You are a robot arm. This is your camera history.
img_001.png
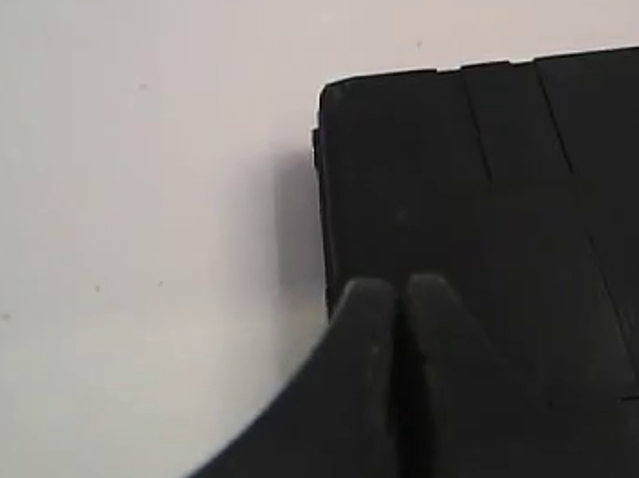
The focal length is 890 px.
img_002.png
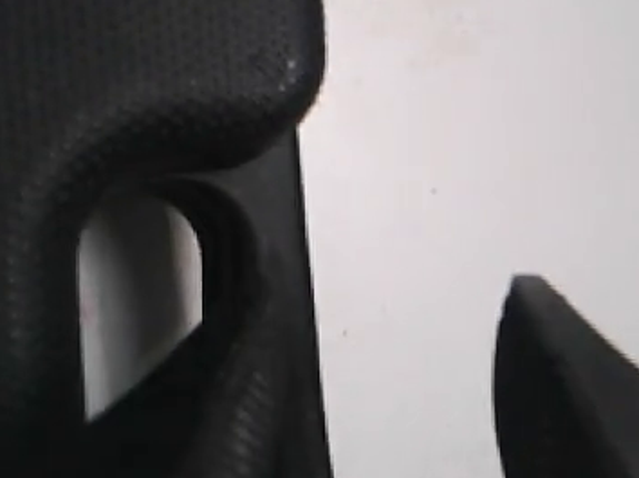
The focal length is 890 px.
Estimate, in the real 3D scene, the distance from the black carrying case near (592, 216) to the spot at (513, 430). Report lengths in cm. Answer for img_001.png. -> 32.1
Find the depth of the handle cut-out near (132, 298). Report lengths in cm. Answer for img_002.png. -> 17.1
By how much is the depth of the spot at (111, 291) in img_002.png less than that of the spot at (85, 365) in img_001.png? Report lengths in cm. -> 26.2
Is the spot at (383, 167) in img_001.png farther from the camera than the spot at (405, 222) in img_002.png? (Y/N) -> Y
